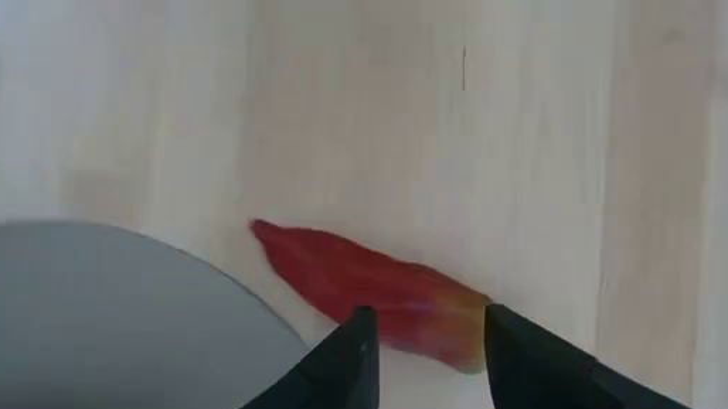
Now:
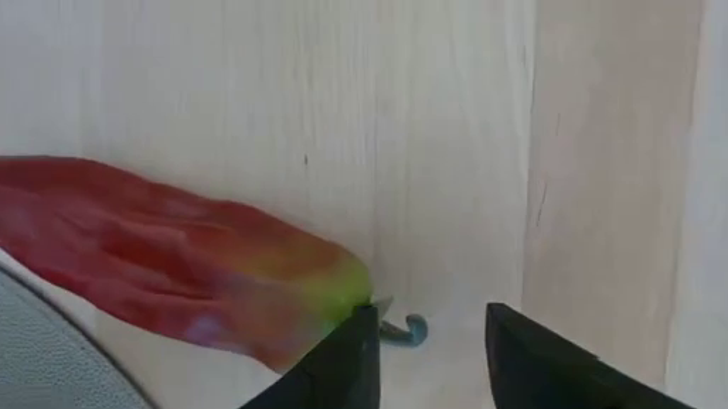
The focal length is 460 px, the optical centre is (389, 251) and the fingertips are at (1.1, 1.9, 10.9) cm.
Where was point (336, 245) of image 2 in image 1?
[478, 293]
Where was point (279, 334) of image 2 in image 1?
[454, 345]
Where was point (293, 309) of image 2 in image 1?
[459, 330]
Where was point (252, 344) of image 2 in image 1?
[439, 351]
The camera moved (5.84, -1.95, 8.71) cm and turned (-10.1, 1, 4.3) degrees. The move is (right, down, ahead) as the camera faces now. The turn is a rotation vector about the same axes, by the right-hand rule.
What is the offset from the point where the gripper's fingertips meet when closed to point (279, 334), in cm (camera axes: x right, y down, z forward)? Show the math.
Match in image 1: (454, 345)
Lens distortion: small
Corrected for the turn = (454, 345) rotated by (10.1, -1, -4.3) degrees = (448, 258)
Shift in x = 448 - 279 = 169 px
Pixels from centre = 448 - 389 = 59 px
Depth = (focal length × move right - pixels from centre × move ahead) / shift = (460 × 5.84 - 59 × 8.71) / 169 = (2686.4 - 513.89) / 169 = 2172.51 / 169 = 12.9 cm
Right of the camera = (x - centre x) × depth / focal length = (279 - 389) × 12.9 / 460 = -3.1 cm
Down from the camera = (y - centre y) × depth / focal length = (334 - 251) × 12.9 / 460 = 2.3 cm
From the fingertips = (right, down, depth) - fingertips = (-3.1, 2.3, 12.9) - (1.1, 1.9, 10.9) = (-4.2, 0.4, 2.0) cm
Would closing now pinch that exact spot? no
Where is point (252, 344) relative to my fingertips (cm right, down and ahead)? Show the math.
Match in image 1: (439, 351)
Lens distortion: small
Corrected for the turn = (439, 351) rotated by (10.1, -1, -4.3) degrees = (434, 265)
Shift in x = 434 - 252 = 182 px
Pixels from centre = 434 - 389 = 45 px
Depth = (focal length × move right - pixels from centre × move ahead) / shift = (460 × 5.84 - 45 × 8.71) / 182 = (2686.4 - 391.95) / 182 = 2294.45 / 182 = 12.6 cm
Right of the camera = (x - centre x) × depth / focal length = (252 - 389) × 12.6 / 460 = -3.8 cm
Down from the camera = (y - centre y) × depth / focal length = (344 - 251) × 12.6 / 460 = 2.5 cm
From the fingertips = (right, down, depth) - fingertips = (-3.8, 2.5, 12.6) - (1.1, 1.9, 10.9) = (-4.9, 0.6, 1.7) cm
Would closing now pinch that exact spot? maybe
